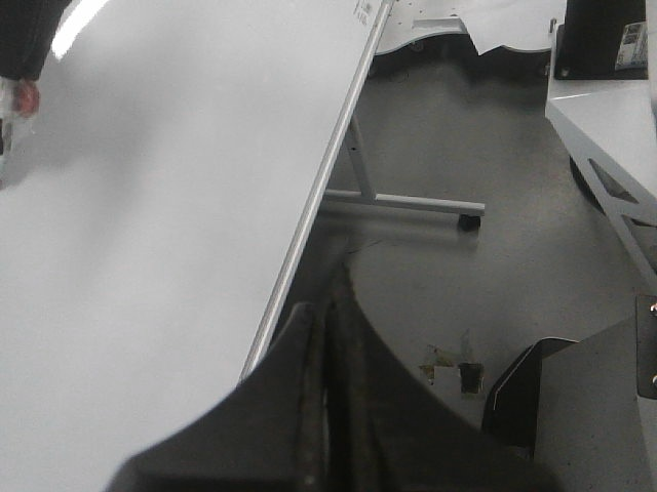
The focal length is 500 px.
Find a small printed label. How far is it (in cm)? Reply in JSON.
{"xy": [632, 51], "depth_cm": 43.1}
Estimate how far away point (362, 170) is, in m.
1.212
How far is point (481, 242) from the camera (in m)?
1.275
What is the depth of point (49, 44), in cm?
33.7
